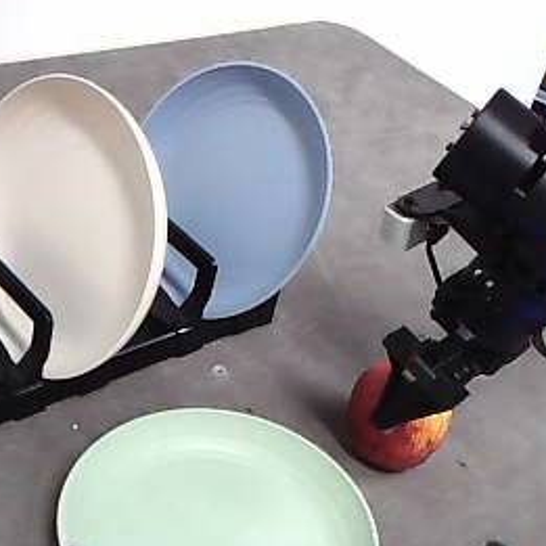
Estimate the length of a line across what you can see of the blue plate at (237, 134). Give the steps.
Actual size ≈ 18.4 cm
Opposite edges: (212, 68), (284, 285)
Size in pixels = √((284 - 212)² + (285 - 68)²) = 229 px
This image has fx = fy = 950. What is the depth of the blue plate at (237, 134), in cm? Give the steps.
Distance from the camera = focal length × actual size / size in pixels = 950 × 18.4 / 229 = 76.3 cm
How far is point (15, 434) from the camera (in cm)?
63.5
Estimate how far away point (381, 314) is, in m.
0.826
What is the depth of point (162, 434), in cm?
64.5
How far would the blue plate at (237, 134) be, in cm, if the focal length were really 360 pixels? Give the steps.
Distance from the camera = focal length × actual size / size in pixels = 360 × 18.4 / 229 = 28.9 cm
